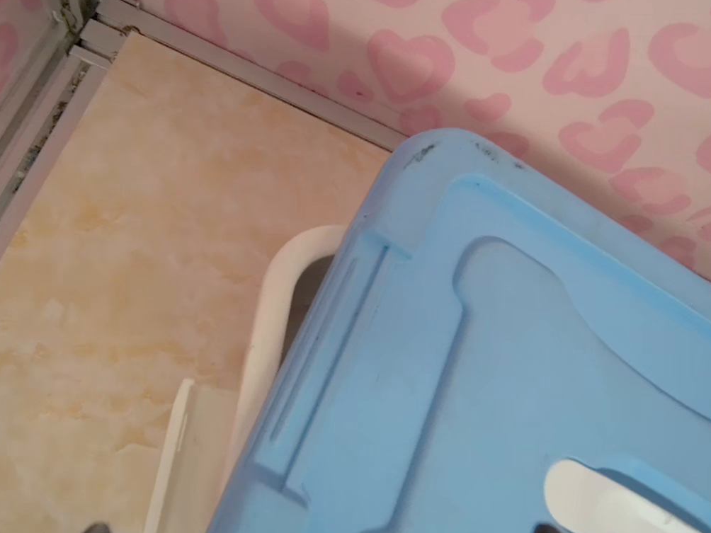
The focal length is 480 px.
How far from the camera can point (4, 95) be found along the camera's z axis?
15.09 inches

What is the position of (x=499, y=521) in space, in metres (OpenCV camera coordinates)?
(0.055, 0.092, 0.187)

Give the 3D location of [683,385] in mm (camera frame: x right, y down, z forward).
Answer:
(153, 53, 236)

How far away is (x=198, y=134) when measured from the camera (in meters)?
0.388

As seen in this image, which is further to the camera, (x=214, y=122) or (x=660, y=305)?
(x=214, y=122)

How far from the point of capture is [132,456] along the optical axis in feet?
1.001

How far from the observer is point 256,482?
0.530ft

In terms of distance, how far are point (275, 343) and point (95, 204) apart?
23.9 centimetres

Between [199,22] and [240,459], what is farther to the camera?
[199,22]

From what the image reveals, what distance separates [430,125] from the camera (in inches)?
18.17

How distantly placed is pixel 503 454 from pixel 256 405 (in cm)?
10.1

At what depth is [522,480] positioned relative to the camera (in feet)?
0.640

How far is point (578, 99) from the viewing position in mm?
399

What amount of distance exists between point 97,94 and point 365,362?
0.324 metres

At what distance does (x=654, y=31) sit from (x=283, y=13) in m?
0.270

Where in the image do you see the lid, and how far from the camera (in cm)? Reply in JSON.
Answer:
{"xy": [574, 444], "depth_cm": 20.7}

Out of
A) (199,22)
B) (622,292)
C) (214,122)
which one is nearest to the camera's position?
(622,292)

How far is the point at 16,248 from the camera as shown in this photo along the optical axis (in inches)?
12.53
